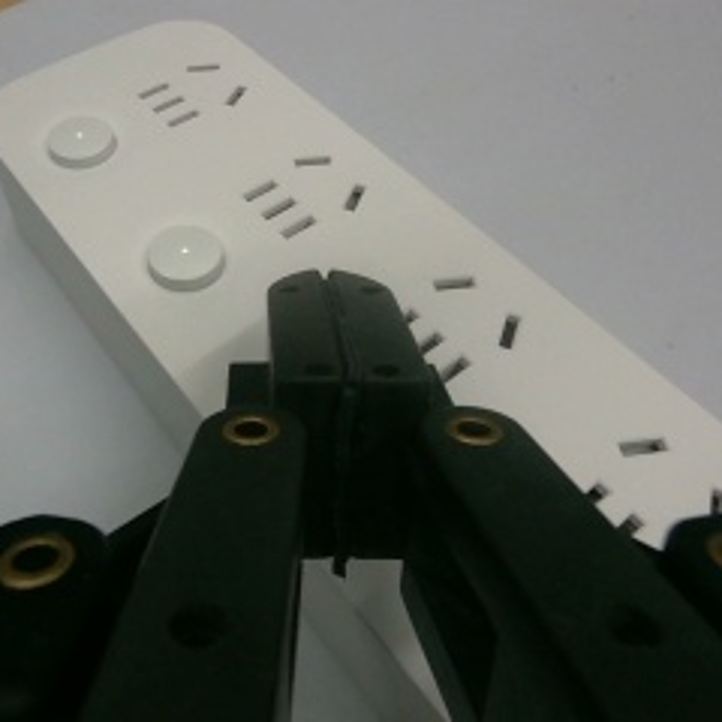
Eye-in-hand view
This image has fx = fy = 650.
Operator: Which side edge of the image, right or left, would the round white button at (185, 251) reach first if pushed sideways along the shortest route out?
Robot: Left.
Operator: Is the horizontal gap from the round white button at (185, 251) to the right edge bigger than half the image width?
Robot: Yes.
